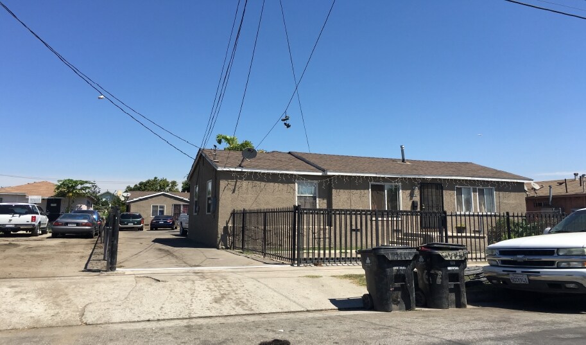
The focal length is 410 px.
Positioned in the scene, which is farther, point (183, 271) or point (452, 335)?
point (183, 271)

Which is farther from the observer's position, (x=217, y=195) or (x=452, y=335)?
(x=217, y=195)

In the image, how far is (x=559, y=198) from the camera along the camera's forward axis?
31.5 meters

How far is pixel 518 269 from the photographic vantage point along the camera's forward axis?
7.40 meters

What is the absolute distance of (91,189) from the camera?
143ft

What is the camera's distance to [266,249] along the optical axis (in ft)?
42.5

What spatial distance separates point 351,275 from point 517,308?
141 inches

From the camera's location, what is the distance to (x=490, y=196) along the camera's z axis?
19.8m

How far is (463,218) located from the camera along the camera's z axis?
759 inches

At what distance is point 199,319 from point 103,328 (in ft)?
4.54

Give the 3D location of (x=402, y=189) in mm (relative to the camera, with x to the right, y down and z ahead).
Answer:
(4865, 744, 18422)

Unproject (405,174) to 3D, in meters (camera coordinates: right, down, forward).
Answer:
(4.98, 0.08, 18.22)

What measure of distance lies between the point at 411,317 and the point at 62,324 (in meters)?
5.34

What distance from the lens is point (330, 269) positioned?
1077cm

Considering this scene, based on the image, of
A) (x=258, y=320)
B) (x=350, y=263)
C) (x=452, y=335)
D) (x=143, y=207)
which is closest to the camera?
(x=452, y=335)

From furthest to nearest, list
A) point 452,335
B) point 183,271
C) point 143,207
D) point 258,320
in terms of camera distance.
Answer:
point 143,207 → point 183,271 → point 258,320 → point 452,335

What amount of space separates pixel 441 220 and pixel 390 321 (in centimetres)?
697

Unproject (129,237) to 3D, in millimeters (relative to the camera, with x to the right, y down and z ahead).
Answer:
(-9104, 3606, 22984)

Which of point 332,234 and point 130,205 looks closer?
point 332,234

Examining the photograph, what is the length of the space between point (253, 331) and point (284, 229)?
612 centimetres

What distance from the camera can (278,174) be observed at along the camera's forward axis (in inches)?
662

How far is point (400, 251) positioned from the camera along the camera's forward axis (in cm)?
736

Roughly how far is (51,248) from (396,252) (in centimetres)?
1193
